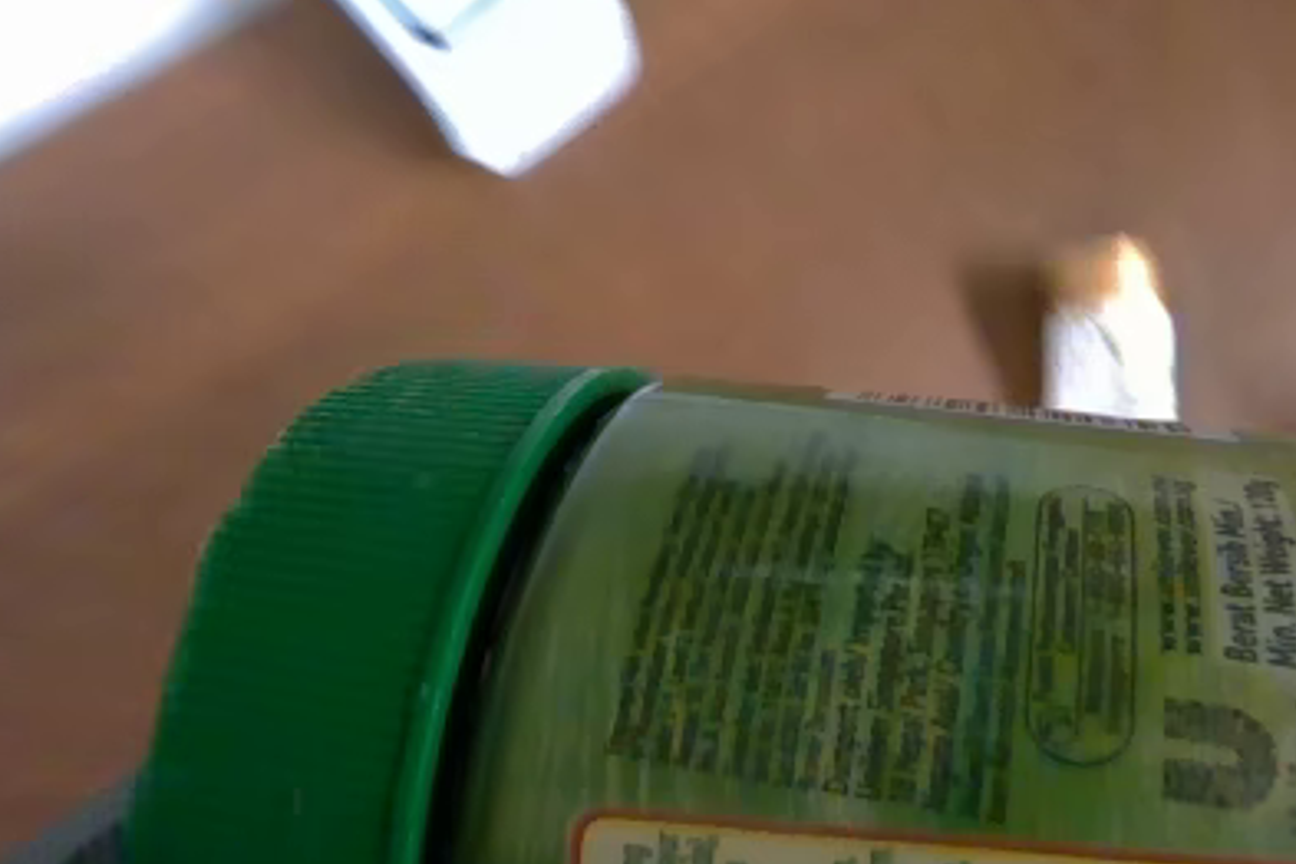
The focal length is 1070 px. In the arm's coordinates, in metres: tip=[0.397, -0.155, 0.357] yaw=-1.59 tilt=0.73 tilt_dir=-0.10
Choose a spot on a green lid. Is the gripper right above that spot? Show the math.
Green lid: at (344, 677)
Going straight down, the gripper lands at: (760, 759)
Error right in the image ≈ -0.029 m
Error up in the image ≈ 0.007 m
Image right, in the arm's axes = (cos(yaw), sin(yaw)) = (cos(-1.59), sin(-1.59)) = (-0.019, -1.000)
Image up, in the arm's axes = (-sin(yaw), cos(yaw)) = (1.000, -0.019)
Move = error right * image right + error up * image up = -0.029 * (-0.019, -1.000) + 0.007 * (1.000, -0.019) = (0.008, 0.029) m
Target = tip + move = (0.397, -0.155) + (0.008, 0.029) = (0.405, -0.126) m
Distance to move = sqrt(0.008^2 + 0.029^2) = 0.030 m
Lined up (within 0.02 m)? 0.030 >= 0.02, so no
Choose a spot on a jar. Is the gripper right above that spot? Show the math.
Jar: at (1030, 677)
Going straight down, the gripper lands at: (760, 759)
Error right in the image ≈ 0.015 m
Error up in the image ≈ 0.007 m
Image right, in the arm's axes = (cos(yaw), sin(yaw)) = (cos(-1.59), sin(-1.59)) = (-0.019, -1.000)
Image up, in the arm's axes = (-sin(yaw), cos(yaw)) = (1.000, -0.019)
Move = error right * image right + error up * image up = 0.015 * (-0.019, -1.000) + 0.007 * (1.000, -0.019) = (0.007, -0.015) m
Target = tip + move = (0.397, -0.155) + (0.007, -0.015) = (0.404, -0.170) m
Distance to move = sqrt(0.007^2 + (-0.015)^2) = 0.017 m
Lined up (within 0.02 m)? 0.017 < 0.02, so yes
